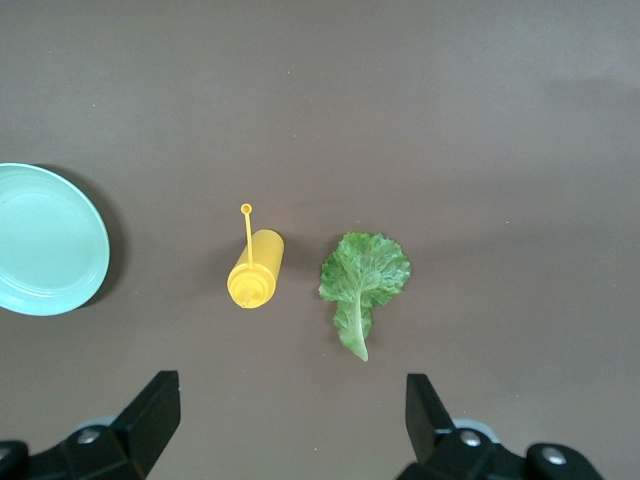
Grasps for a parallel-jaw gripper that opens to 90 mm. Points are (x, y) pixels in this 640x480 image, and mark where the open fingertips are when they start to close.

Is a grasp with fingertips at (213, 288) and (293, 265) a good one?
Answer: Yes

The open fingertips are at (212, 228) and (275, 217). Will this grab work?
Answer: No

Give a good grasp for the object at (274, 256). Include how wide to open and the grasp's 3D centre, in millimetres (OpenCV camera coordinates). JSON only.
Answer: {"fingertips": [[221, 277], [283, 267]], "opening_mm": 65, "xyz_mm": [-72, 31, 396]}

